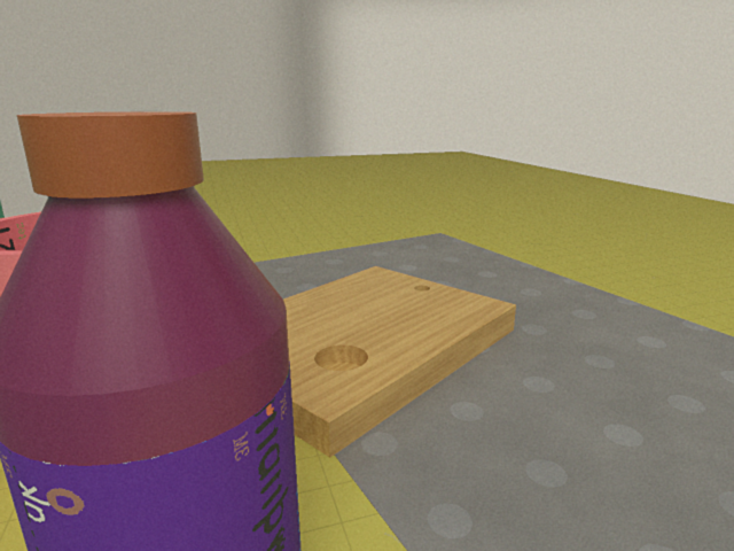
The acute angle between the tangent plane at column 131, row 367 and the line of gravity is 32 deg.
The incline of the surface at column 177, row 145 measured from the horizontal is 90 deg.
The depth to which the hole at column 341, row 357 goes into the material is 10 mm.
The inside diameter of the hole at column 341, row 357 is 27 mm.
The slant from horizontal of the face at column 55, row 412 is 90 deg.
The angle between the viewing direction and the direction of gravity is 71 deg.
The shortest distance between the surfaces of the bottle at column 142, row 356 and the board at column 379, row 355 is 49 mm.
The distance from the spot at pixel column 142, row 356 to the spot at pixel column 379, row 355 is 177 mm.
